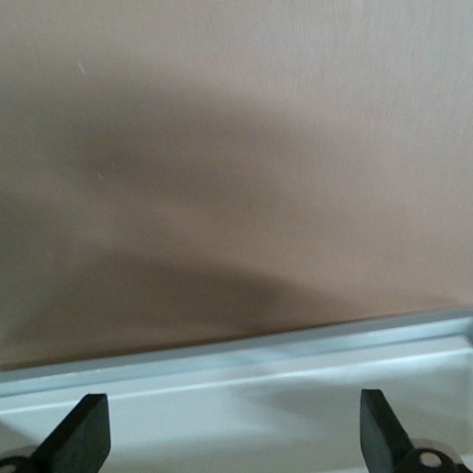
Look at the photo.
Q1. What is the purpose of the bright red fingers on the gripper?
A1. The gripper's fingers are black, not red.

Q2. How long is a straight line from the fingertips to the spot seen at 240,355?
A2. My estimate: 0.044 m.

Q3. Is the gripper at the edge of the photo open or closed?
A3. The gripper is open, with its two fingers set well apart.

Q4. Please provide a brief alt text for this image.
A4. Gripper facing a brown surface and pale ledge

